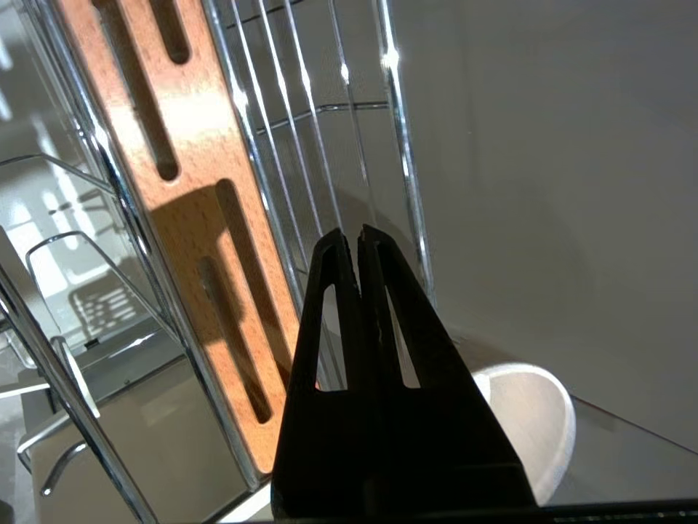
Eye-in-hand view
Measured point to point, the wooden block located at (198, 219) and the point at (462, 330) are 11.2 in apart.
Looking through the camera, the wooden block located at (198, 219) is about 6.7 in away.
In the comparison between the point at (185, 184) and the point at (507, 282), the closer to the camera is the point at (185, 184).
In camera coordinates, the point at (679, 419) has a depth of 11.2 in.
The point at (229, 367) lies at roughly 7.3 in from the camera.
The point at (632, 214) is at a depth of 9.8 in.
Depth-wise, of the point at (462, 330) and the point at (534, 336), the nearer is the point at (534, 336).
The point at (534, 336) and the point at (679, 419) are 3.6 in apart.
